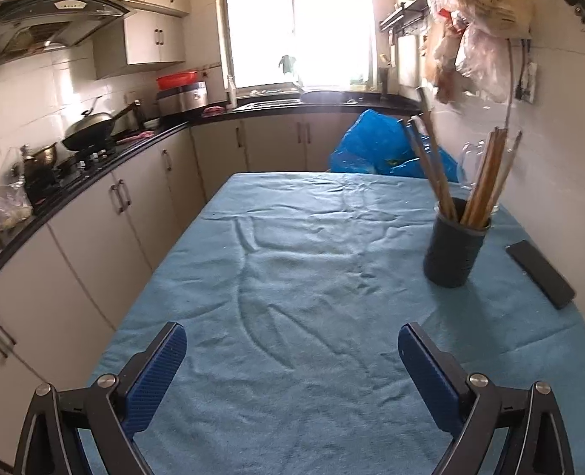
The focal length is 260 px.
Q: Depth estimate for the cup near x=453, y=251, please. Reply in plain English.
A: The camera is separated from the cup near x=453, y=251 by 28.0 centimetres.
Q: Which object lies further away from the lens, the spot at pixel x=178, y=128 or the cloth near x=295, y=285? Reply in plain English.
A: Between the spot at pixel x=178, y=128 and the cloth near x=295, y=285, the object deeper in the scene is the spot at pixel x=178, y=128.
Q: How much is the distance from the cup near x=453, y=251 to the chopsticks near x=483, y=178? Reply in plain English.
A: A string stretched from the cup near x=453, y=251 to the chopsticks near x=483, y=178 would measure 11.6 centimetres.
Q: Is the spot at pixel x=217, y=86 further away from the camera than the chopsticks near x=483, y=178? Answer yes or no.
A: Yes.
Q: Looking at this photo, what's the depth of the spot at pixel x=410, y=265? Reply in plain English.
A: The spot at pixel x=410, y=265 appears at a camera distance of 35.3 centimetres.
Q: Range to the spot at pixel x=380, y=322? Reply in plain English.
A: From the lens, the spot at pixel x=380, y=322 is about 27.8 centimetres away.
